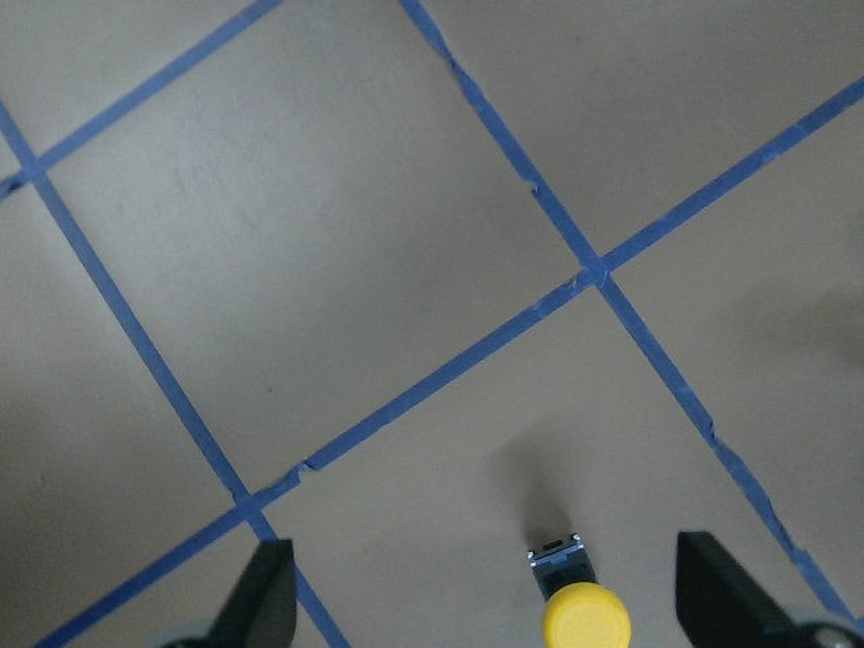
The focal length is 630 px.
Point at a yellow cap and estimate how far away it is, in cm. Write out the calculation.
Pixel: (586, 617)
Endpoints: (544, 614), (628, 614)
Span in pixels = 628 - 544 = 84 px
Physical span: about 3.7 cm
Depth = focal length * physical span / span in pixels = 630 * 3.7 / 84 = 27.8 cm
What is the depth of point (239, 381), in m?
0.368
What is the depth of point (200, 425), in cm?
36.9
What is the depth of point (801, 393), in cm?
34.1
